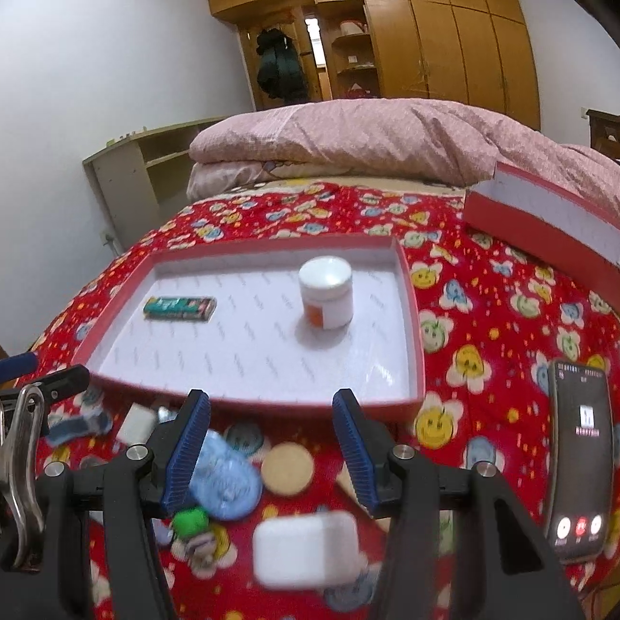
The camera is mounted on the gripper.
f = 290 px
> gripper aperture needed for the white-lidded orange jar?
~0.038 m
> Tell me the actual length of the white-lidded orange jar.
~0.057 m
> Find which of the pink duvet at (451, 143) and the white-lidded orange jar lies farther from the camera.
the pink duvet
> Pick the farther one: the green battery or the pink tray.
the green battery
